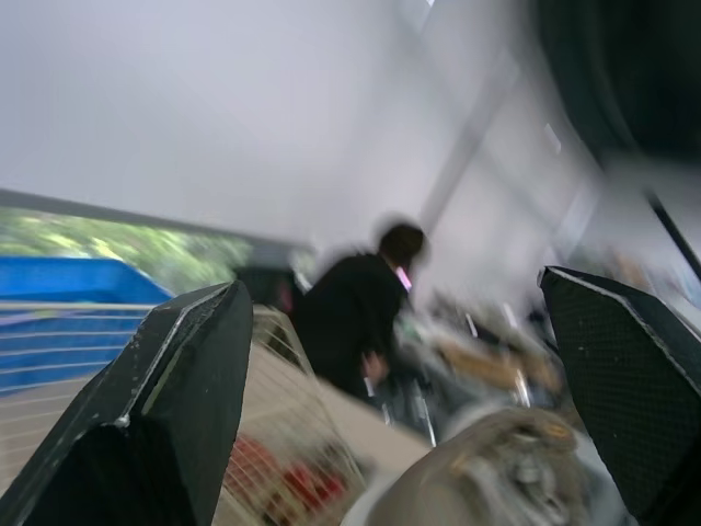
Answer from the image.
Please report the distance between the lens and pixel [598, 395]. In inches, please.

3.2 in

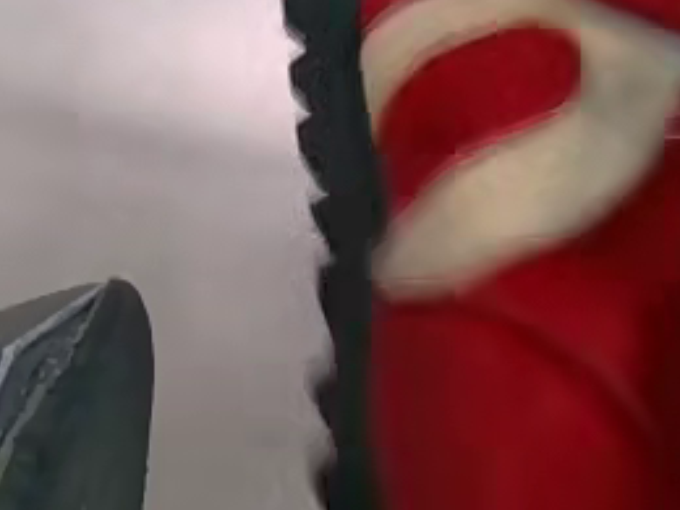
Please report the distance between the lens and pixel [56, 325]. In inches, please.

3.2 in

